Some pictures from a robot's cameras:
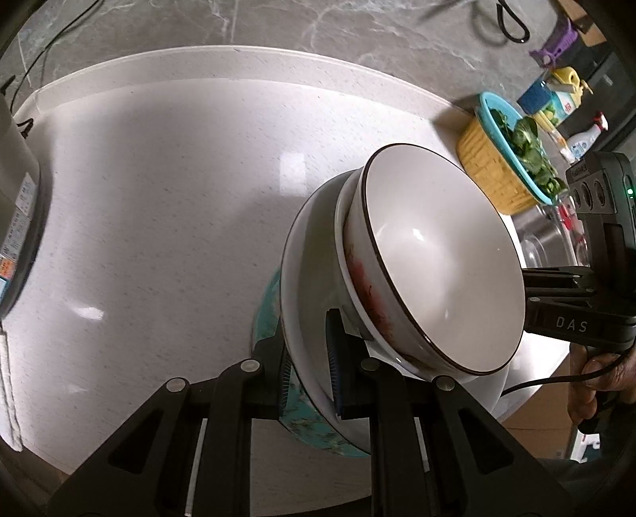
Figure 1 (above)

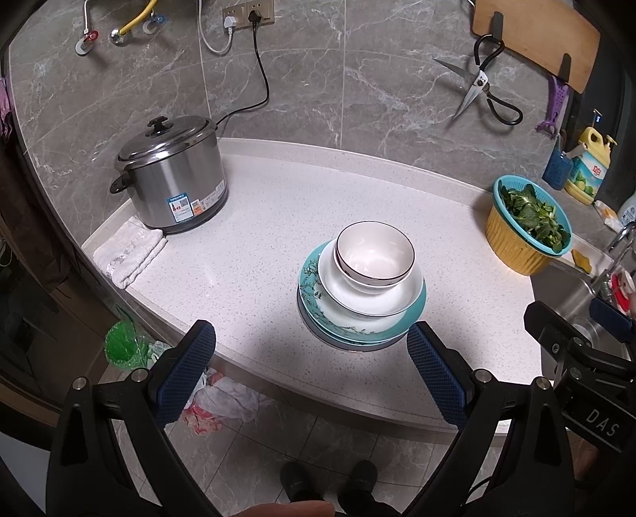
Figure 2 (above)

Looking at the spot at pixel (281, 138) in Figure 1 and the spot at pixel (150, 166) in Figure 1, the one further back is the spot at pixel (281, 138) in Figure 1.
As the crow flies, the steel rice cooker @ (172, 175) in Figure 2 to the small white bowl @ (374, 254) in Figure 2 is 498mm.
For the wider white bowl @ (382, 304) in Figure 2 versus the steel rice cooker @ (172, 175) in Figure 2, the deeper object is the steel rice cooker.
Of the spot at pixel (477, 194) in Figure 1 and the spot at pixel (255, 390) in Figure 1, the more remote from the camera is the spot at pixel (477, 194) in Figure 1.
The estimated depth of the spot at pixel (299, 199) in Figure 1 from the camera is 322mm.
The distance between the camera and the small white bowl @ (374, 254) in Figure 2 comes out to 456mm.
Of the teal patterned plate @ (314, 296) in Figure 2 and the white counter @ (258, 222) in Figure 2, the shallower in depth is the teal patterned plate.
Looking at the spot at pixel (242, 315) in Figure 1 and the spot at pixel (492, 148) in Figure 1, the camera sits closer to the spot at pixel (242, 315) in Figure 1.
